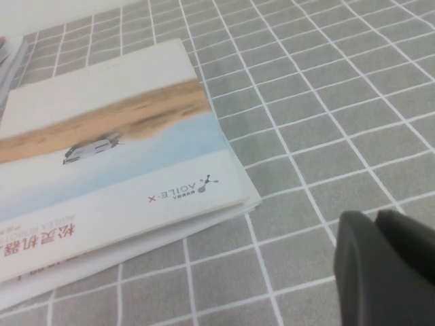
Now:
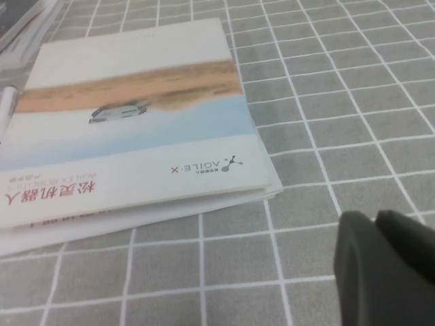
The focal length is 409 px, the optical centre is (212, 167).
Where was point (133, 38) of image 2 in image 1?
[98, 71]
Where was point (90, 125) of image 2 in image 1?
[64, 167]
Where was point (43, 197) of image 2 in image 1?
[25, 248]
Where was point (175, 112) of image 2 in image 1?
[146, 139]
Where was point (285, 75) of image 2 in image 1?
[251, 85]
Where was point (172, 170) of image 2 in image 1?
[150, 199]
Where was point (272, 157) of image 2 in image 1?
[247, 169]
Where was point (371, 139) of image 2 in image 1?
[341, 136]
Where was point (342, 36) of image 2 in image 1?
[302, 36]
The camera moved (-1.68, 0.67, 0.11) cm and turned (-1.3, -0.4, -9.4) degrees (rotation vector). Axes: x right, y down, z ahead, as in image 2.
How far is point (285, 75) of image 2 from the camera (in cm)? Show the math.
In image 1: (251, 85)
Lens distortion: small
Corrected for the turn = (251, 85) rotated by (1.3, 0.4, 9.4) degrees = (268, 83)
Disparity in x = 268 − 285 = -17 px
Pixels from centre = 268 − 212 = 56 px
Depth = (focal length × move right − pixels from centre × move ahead) / disparity = (409 × (-1.68) − 56 × 0.11) / (-17) = (-687.12 − 6.16) / (-17) = -693.28 / (-17) = 40.8 cm
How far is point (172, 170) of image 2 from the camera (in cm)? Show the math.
In image 1: (150, 199)
Lens distortion: small
Corrected for the turn = (150, 199) rotated by (1.3, 0.4, 9.4) degrees = (149, 179)
Disparity in x = 149 − 172 = -23 px
Pixels from centre = 149 − 212 = -63 px
Depth = (focal length × move right − pixels from centre × move ahead) / disparity = (409 × (-1.68) − (-63) × 0.11) / (-23) = (-687.12 − (-6.93)) / (-23) = -680.19 / (-23) = 29.6 cm
